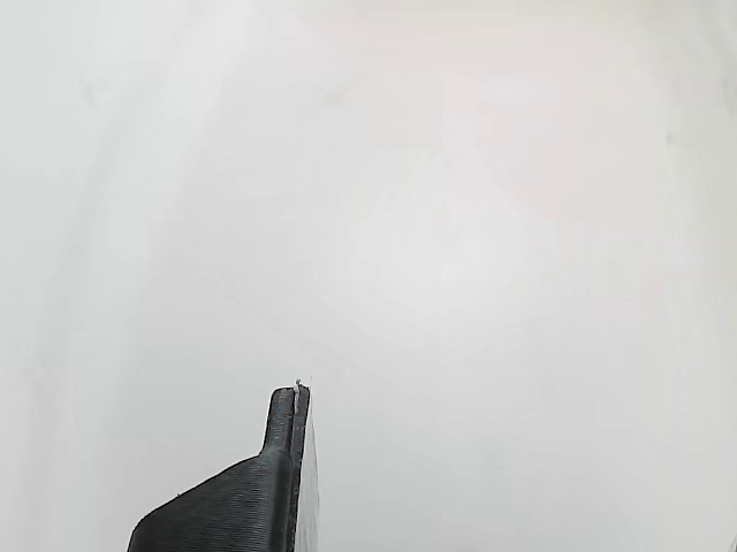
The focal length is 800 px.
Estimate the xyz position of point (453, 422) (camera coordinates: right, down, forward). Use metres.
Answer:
(0.021, 0.047, 0.256)

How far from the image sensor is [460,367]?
0.865 ft

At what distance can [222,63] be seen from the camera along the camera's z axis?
29.8 centimetres

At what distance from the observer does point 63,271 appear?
0.856 feet

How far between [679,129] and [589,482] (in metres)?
0.155

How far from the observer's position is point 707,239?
29.3cm

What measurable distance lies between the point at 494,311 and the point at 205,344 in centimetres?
9.9

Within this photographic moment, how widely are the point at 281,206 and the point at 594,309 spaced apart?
0.385 feet

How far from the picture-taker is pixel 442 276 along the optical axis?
0.275 meters

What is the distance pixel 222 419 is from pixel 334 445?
0.122 ft

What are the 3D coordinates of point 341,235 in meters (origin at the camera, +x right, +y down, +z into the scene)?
(-0.017, -0.015, 0.277)

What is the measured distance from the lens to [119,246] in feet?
0.876

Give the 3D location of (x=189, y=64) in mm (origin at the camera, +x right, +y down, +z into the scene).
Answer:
(-80, -85, 296)

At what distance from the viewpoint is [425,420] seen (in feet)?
0.837

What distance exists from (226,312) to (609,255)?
0.458 ft

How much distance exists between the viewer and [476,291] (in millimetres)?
275

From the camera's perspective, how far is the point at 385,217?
0.923ft

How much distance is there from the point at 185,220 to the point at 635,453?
0.178 meters
